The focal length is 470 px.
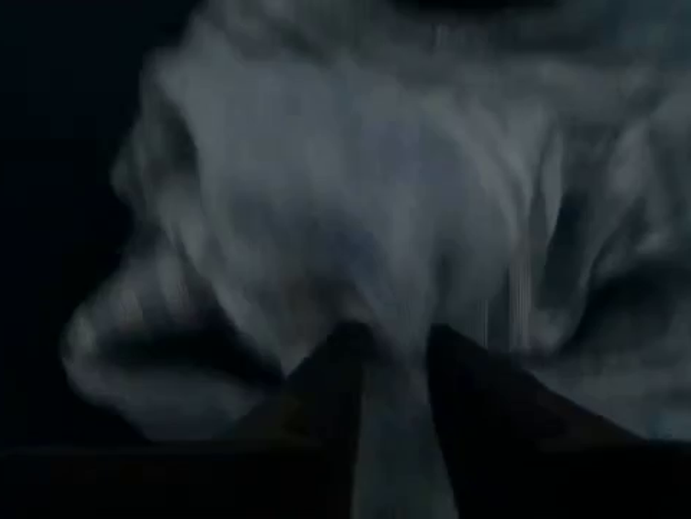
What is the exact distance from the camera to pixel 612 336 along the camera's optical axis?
4.69 inches

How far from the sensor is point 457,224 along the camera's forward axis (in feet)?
0.342

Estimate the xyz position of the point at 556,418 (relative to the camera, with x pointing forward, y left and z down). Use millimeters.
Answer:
(62, -29, 22)

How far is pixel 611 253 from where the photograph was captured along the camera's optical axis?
0.120 meters

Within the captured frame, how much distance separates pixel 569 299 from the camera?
11.9cm

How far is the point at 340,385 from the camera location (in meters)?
0.073

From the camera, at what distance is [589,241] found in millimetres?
119

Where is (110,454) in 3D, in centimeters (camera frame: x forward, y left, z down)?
(3.5, 1.8, 1.5)

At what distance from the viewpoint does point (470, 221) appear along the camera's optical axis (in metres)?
0.104

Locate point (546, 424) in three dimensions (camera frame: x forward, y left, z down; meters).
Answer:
(0.061, -0.027, 0.022)

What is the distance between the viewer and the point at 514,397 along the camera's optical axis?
2.71 inches

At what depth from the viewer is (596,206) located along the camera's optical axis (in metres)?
0.119
